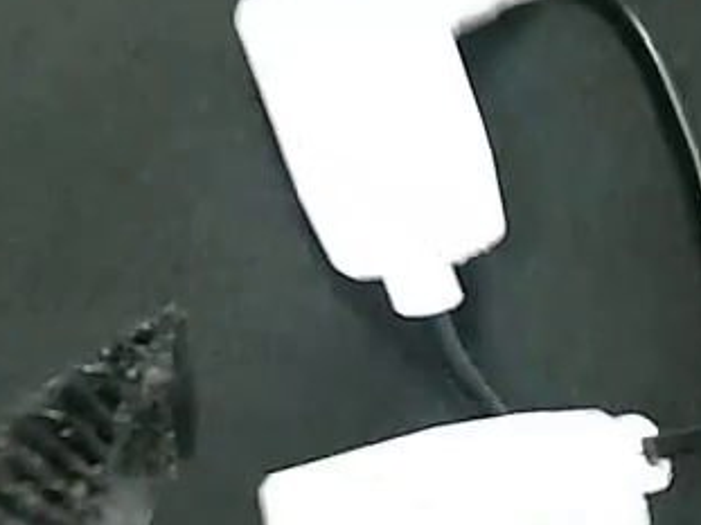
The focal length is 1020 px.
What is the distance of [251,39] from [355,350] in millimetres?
55

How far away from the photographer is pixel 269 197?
175 millimetres

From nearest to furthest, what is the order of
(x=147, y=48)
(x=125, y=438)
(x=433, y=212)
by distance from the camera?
1. (x=125, y=438)
2. (x=433, y=212)
3. (x=147, y=48)

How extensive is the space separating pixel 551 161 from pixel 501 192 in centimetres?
1.1

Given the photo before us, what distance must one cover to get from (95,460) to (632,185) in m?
0.119

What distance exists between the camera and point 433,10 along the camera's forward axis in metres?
0.158

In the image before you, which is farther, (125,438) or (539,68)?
(539,68)

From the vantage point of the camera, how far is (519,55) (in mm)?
187

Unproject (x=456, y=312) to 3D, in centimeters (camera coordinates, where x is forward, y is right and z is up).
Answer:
(17.9, 1.8, -0.9)

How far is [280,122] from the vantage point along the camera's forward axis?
16.3cm

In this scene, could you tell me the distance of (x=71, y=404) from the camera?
10.9cm

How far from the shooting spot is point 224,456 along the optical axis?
0.169 metres

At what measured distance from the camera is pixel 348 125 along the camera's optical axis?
0.154 meters

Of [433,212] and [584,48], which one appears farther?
[584,48]

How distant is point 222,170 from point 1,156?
0.121 ft

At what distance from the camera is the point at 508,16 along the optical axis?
187 mm

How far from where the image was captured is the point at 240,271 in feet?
0.566

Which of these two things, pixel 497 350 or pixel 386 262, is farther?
pixel 497 350

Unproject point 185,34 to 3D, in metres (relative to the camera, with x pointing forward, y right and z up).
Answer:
(0.175, -0.029, 0.040)

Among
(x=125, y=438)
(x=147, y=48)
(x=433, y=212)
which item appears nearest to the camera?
(x=125, y=438)

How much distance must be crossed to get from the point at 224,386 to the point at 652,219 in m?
0.082

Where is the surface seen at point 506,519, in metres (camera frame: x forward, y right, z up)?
(0.138, 0.020, -0.034)
